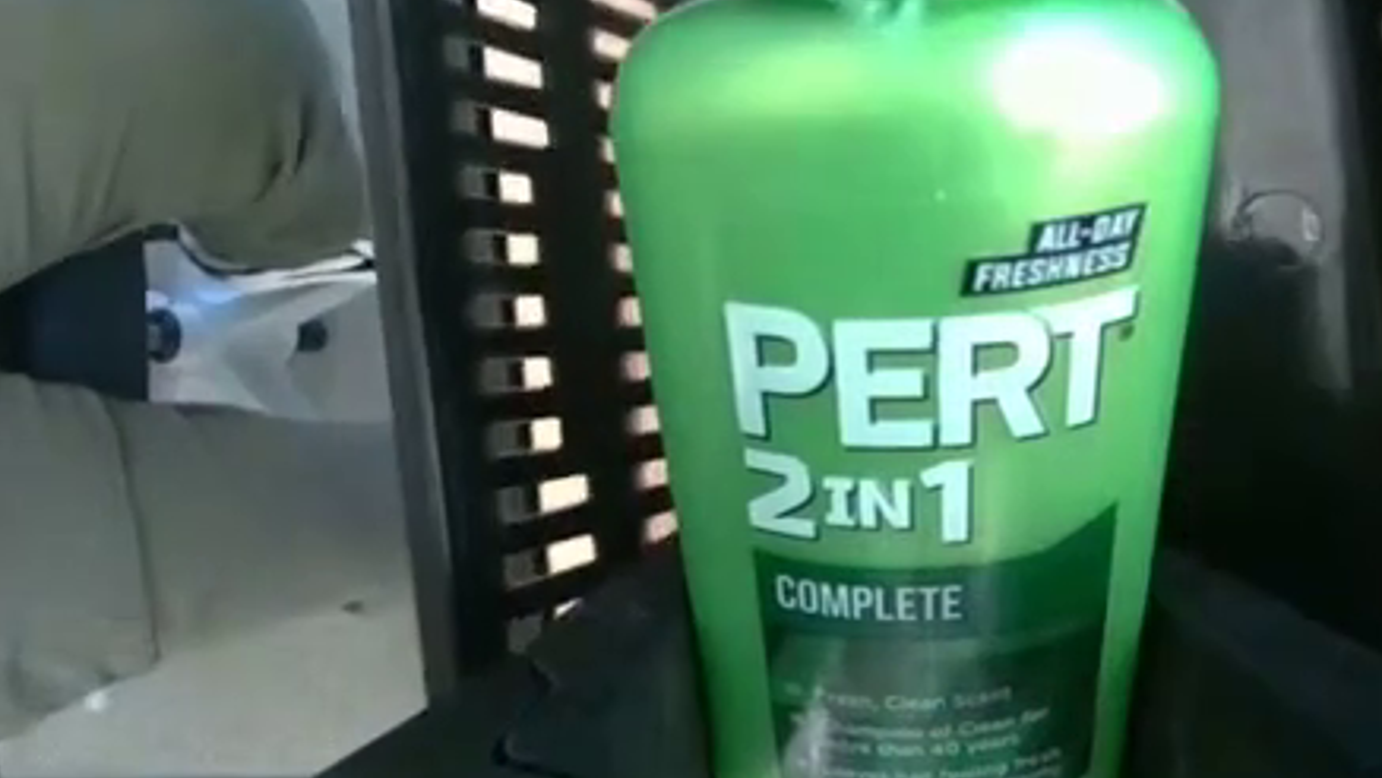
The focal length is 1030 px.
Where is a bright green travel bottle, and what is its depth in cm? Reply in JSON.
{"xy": [918, 115], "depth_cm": 5.8}
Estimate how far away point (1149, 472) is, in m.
0.075
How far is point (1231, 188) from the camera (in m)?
0.124
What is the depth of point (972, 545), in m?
0.070
